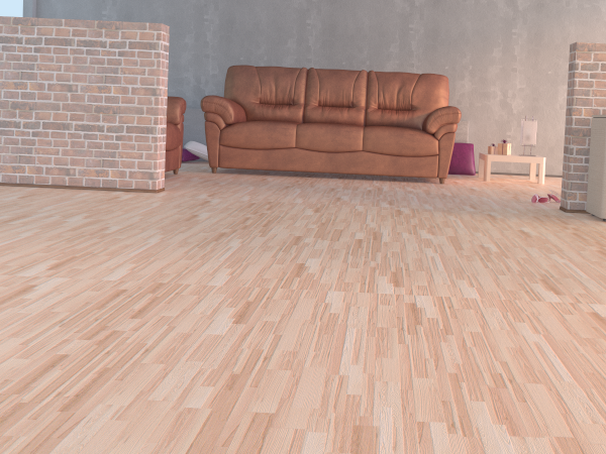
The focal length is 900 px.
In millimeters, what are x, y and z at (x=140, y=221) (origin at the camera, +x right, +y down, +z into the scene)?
(-758, -29, 4281)

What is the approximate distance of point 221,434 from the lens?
5.07 feet

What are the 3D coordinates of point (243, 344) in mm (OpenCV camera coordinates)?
(-136, 273, 2126)

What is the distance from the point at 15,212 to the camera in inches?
175

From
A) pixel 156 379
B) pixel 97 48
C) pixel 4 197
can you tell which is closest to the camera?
pixel 156 379

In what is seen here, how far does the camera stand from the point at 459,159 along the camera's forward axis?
28.7 ft

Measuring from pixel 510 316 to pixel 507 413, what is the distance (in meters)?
0.85

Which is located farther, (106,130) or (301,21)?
(301,21)

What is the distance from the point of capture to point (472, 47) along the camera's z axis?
894 centimetres

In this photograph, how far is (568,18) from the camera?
8.82 meters

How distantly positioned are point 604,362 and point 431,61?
725 centimetres

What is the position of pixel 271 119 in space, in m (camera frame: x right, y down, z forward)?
(-0.28, -0.97, 8.06)

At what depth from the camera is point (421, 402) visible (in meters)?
1.74

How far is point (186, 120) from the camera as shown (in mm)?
9127

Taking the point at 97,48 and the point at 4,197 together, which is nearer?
the point at 4,197

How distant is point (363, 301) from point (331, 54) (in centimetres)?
673

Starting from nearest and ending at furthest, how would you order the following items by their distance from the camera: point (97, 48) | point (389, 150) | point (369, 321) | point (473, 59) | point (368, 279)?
point (369, 321) → point (368, 279) → point (97, 48) → point (389, 150) → point (473, 59)

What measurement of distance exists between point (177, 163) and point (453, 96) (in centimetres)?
325

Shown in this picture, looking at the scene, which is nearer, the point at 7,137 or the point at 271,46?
the point at 7,137

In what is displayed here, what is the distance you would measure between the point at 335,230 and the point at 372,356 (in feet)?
7.14

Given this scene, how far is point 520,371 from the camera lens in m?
1.96

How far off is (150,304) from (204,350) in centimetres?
50

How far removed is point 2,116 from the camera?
572 centimetres
